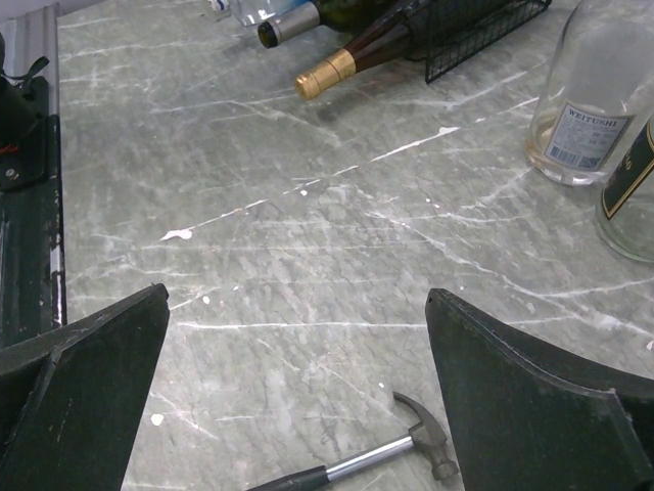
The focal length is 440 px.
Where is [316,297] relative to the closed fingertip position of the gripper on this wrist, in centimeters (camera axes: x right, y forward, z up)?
(0.1, 24.1, -2.7)

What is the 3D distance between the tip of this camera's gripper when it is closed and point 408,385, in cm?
22.6

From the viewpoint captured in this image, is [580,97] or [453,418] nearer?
[453,418]

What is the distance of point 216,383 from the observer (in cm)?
36.2

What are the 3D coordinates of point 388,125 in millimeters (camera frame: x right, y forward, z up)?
(66, 482, 130)

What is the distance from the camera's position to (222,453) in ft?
1.09

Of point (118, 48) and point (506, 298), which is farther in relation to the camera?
point (118, 48)

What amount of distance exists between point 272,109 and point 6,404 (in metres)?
0.48

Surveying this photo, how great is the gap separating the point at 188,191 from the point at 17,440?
16.44 inches

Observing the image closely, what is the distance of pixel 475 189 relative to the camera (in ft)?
1.40

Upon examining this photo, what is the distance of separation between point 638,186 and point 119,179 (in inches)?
19.27

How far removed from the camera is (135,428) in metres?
0.12

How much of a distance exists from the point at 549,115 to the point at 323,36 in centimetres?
31.8

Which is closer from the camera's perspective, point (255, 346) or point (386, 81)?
point (255, 346)

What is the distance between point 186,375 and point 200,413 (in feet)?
0.11

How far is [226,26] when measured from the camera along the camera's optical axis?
0.62 meters

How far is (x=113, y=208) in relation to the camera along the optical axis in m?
0.47

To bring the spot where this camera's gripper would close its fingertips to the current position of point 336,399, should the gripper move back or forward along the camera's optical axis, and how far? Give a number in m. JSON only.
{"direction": "forward", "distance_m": 0.195}

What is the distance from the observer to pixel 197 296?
40.4 centimetres

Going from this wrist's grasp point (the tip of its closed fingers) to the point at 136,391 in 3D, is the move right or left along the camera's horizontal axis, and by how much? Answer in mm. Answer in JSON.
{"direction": "left", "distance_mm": 43}

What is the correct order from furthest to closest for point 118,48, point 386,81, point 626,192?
point 118,48 > point 386,81 > point 626,192

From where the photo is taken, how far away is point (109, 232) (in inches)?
17.91

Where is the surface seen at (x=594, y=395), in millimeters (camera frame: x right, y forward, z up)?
(37, 63, -21)

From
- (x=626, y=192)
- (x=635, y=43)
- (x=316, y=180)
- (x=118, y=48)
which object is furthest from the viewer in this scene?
(x=118, y=48)

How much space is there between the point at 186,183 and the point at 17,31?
483mm

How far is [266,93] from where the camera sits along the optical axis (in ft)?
1.75

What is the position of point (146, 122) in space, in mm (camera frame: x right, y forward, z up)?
(-222, 536, 152)
